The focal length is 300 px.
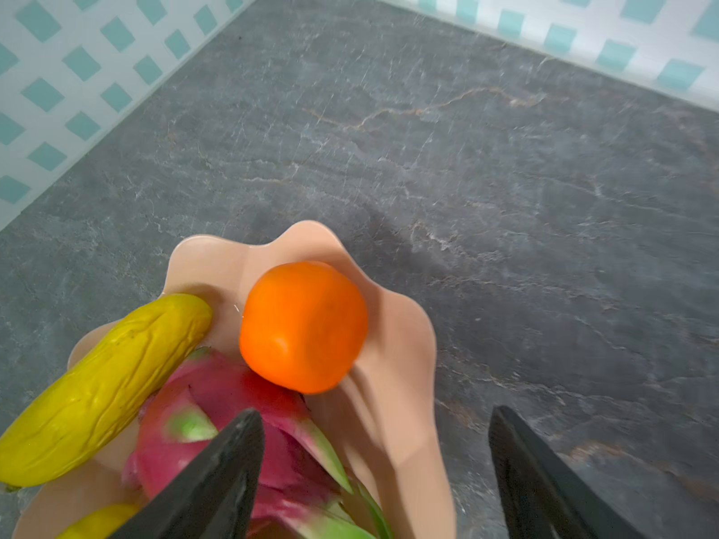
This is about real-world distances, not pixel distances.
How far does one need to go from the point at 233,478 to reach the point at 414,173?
0.870 ft

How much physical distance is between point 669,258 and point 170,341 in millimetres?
363

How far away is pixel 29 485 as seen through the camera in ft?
0.598

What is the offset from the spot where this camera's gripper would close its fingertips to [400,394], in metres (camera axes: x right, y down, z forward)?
(0.021, 0.026, 0.095)

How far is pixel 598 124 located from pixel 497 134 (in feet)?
0.296

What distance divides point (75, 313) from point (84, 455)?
0.190 meters

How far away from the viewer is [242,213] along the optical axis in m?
0.317

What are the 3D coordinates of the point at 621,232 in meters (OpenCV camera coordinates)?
(0.211, -0.028, 0.231)

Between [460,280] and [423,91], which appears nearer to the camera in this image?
[460,280]

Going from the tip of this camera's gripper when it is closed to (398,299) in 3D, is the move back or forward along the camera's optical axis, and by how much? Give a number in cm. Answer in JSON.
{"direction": "forward", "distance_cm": 9.1}

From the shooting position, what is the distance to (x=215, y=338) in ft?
0.822

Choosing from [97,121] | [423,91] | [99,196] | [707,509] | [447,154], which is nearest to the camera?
[707,509]

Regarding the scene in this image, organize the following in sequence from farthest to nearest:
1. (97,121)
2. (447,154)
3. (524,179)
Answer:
1. (97,121)
2. (447,154)
3. (524,179)

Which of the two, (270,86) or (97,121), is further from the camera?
(97,121)

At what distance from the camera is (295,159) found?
0.327 m

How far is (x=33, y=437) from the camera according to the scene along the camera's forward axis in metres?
0.176

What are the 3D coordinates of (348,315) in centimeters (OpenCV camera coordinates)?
(-0.6, 2.5, 18.4)

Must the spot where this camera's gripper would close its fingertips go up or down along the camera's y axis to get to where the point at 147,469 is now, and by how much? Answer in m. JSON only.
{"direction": "down", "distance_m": 0.047}

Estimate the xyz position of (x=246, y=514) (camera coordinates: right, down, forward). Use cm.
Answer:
(-3.0, 6.2, 8.6)

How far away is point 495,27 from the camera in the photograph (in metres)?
0.357

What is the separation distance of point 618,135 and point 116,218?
51.8cm

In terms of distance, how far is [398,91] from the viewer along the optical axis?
0.330 meters

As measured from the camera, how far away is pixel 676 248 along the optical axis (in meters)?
0.219

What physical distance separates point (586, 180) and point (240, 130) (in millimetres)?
364

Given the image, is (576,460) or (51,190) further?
(51,190)

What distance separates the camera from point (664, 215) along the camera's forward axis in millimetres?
228

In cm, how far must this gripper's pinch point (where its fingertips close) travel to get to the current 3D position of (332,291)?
9.4
